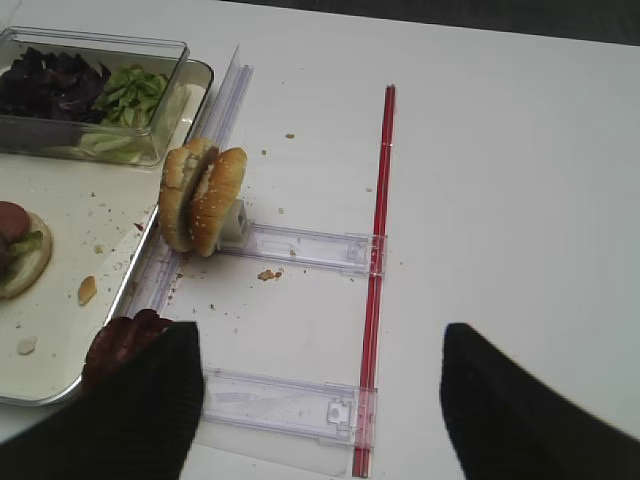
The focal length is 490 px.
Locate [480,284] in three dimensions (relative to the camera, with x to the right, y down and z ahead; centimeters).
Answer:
(12.6, 4.8, 39.3)

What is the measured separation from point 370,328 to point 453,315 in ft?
0.215

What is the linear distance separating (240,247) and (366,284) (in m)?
0.106

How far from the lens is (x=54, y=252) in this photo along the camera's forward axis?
0.390 metres

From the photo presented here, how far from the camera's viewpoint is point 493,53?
1.934 ft

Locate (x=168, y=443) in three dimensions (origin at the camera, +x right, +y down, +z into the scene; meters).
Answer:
(-0.034, 0.048, 0.109)

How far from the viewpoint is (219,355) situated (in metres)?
0.348

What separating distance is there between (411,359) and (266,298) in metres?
0.117

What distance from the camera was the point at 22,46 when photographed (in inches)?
19.99

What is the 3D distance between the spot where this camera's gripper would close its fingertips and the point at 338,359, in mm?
240

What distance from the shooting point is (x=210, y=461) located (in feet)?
1.008

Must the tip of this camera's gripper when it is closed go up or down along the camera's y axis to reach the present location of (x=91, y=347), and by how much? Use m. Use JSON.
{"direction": "down", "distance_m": 0.039}

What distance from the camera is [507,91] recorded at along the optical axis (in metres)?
0.546

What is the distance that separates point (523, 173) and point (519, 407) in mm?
422

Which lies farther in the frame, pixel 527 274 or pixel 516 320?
pixel 527 274

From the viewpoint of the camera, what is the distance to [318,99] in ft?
1.721

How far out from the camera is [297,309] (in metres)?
0.373

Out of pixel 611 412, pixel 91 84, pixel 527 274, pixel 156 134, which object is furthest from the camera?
pixel 91 84

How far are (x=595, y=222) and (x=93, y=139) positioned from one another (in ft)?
1.478

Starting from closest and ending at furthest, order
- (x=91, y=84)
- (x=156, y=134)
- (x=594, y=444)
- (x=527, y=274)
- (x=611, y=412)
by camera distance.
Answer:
(x=594, y=444) → (x=611, y=412) → (x=527, y=274) → (x=156, y=134) → (x=91, y=84)

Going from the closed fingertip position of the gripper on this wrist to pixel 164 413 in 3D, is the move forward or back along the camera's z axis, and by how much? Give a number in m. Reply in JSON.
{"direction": "back", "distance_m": 0.017}

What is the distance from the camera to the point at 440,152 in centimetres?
48.3

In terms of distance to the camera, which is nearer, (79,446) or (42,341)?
(79,446)

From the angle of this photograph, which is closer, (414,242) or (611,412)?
(611,412)

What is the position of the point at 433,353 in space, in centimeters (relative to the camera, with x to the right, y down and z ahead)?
(8.1, 9.4, 35.6)

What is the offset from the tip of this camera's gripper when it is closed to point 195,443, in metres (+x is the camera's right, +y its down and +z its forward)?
(-0.081, 0.106, 0.193)

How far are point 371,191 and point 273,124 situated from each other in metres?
0.129
